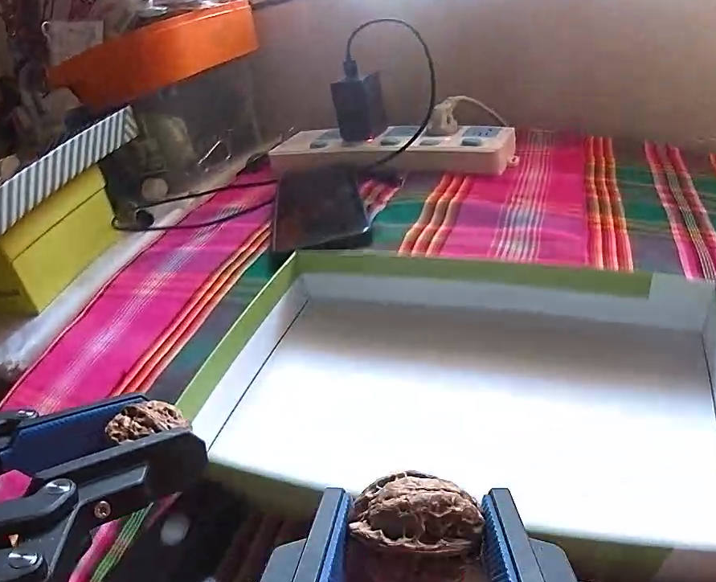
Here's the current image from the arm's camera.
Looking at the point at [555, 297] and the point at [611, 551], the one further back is the point at [555, 297].
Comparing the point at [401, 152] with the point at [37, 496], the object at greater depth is the point at [401, 152].
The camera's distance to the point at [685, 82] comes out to 43.6 centimetres.
